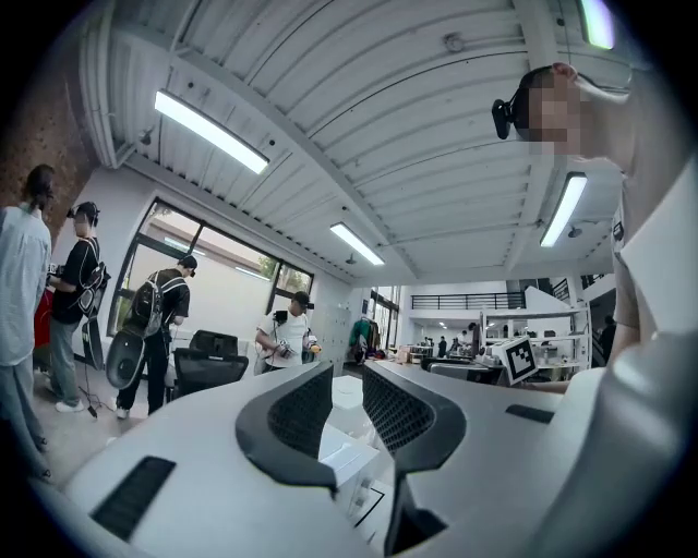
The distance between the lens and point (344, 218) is 2436 mm.
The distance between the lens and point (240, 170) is 1653 mm.
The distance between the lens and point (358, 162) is 1492 mm.
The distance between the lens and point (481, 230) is 1742 mm.
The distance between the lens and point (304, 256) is 3615 mm.
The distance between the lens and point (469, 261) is 2948 mm.
